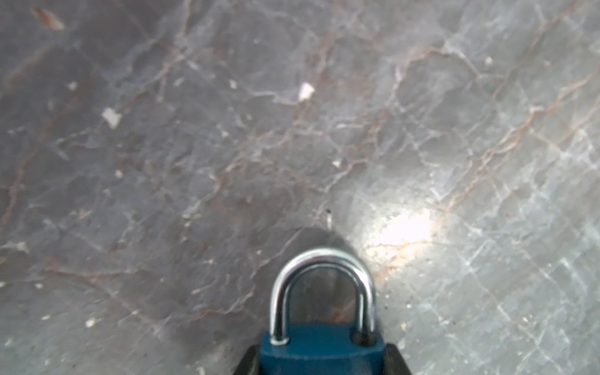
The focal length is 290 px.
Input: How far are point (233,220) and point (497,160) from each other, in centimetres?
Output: ~8.4 cm
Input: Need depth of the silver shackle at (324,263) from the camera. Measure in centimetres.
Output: ~8.5 cm
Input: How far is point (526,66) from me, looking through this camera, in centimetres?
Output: ~8.3 cm
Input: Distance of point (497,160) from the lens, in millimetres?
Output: ~87 mm
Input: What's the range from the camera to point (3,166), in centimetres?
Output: ~8.3 cm
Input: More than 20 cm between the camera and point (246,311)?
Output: no
